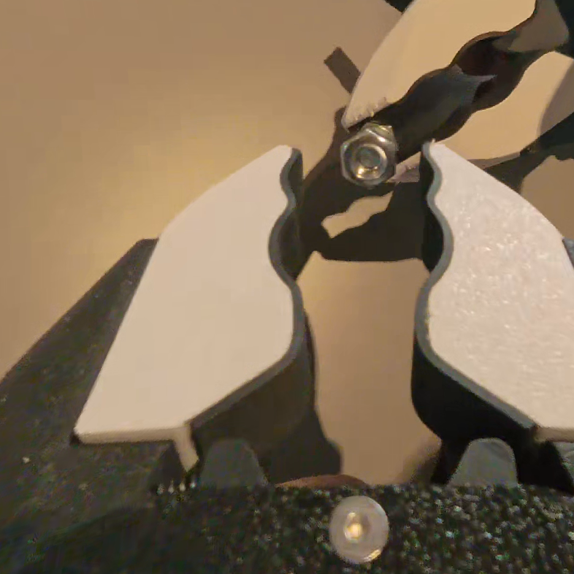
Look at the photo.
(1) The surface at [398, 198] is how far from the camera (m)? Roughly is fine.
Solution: 0.26 m
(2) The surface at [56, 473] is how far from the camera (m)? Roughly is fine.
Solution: 0.07 m
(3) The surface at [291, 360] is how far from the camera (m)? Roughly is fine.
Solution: 0.07 m
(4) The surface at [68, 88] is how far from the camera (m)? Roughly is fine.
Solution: 0.23 m
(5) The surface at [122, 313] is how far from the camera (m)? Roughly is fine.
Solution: 0.08 m
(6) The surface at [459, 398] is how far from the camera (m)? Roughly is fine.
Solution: 0.07 m
